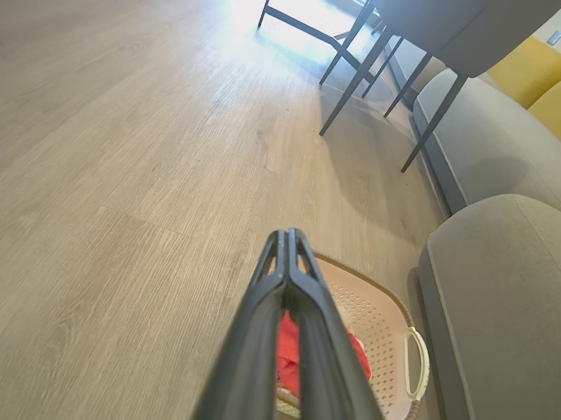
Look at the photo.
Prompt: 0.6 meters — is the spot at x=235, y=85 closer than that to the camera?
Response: No

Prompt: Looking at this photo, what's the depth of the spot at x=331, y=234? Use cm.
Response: 77.6 centimeters

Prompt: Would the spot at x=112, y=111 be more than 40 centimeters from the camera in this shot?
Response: Yes

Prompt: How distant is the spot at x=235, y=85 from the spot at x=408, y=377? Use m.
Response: 1.041 meters

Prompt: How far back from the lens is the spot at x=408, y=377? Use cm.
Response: 44.2 centimeters

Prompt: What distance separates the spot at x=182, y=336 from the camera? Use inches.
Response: 19.0 inches

